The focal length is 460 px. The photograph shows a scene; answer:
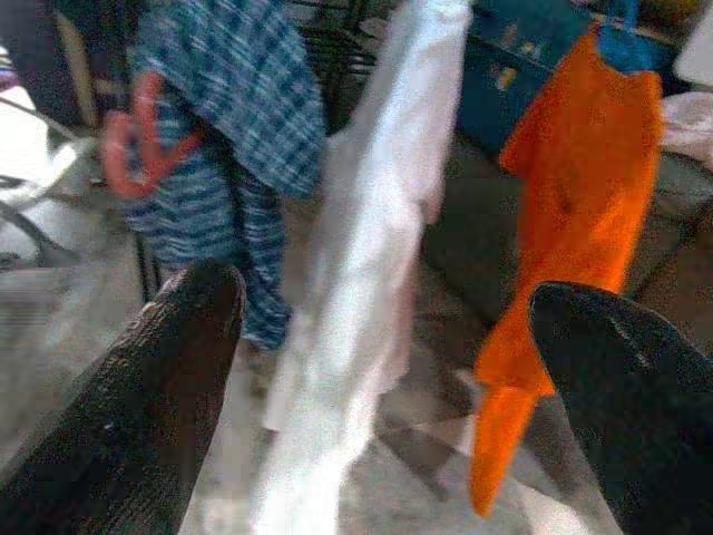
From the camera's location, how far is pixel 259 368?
2.823ft

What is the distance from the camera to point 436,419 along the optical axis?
0.893 meters

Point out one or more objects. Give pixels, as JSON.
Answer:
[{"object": "red hanger", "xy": [138, 145]}]

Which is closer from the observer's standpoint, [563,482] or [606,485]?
[606,485]

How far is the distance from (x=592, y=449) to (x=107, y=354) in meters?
0.080

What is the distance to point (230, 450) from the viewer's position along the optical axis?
74.4 centimetres

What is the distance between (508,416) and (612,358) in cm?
56.9

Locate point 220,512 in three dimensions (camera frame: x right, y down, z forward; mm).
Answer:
(-212, 372, 677)

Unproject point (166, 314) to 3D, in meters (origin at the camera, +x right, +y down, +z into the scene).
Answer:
(-0.030, 0.008, 0.070)

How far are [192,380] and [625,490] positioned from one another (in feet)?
0.230

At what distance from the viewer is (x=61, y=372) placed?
2.702ft

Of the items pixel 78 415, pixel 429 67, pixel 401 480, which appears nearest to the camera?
pixel 78 415

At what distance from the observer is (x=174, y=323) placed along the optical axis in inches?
2.70

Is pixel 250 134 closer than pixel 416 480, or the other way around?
pixel 250 134

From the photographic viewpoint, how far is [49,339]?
867mm

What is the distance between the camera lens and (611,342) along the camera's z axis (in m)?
0.072

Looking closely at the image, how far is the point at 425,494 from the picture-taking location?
0.777 metres

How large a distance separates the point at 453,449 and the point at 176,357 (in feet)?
2.894
